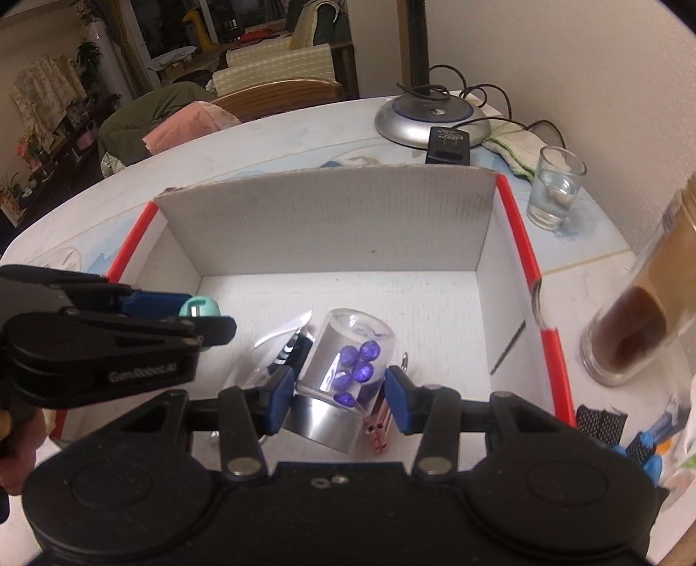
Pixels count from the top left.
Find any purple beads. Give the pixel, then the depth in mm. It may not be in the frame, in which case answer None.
<359, 369>, 131 millimeters
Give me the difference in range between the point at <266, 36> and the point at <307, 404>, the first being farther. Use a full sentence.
Seen from the camera, the point at <266, 36> lies further off than the point at <307, 404> by about 2235 millimeters.
